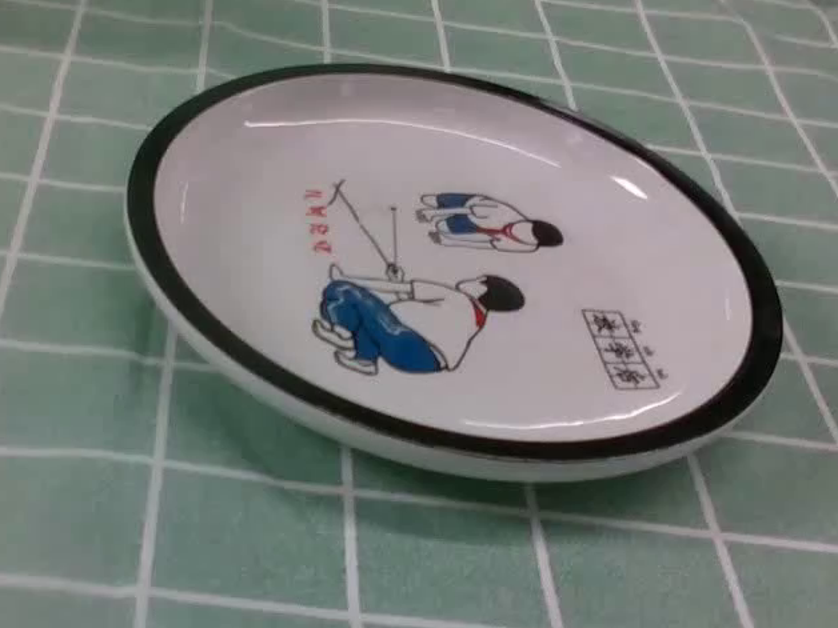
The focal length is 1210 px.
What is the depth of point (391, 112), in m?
0.417
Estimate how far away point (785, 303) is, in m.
0.400
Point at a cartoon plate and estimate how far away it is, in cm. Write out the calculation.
Pixel: (453, 267)
Edge pixels: (131, 168), (769, 380)
Apparent span = sqrt((769 - 131)**2 + (380 - 168)**2) = 672 px
True span ~ 18.8 cm
Depth = focal length * true span / apparent span = 1210 * 18.8 / 672 = 33.9 cm
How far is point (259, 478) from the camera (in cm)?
30.3
